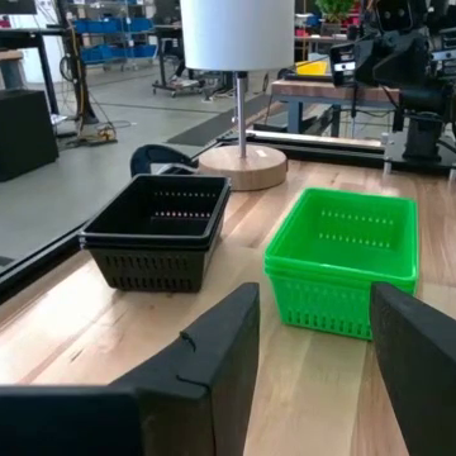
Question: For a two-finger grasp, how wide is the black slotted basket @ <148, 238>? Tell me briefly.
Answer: The estimated width of the black slotted basket @ <148, 238> is 0.122 m.

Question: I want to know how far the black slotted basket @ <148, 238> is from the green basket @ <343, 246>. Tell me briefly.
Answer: The distance separating the black slotted basket @ <148, 238> and the green basket @ <343, 246> is roughly 0.203 m.

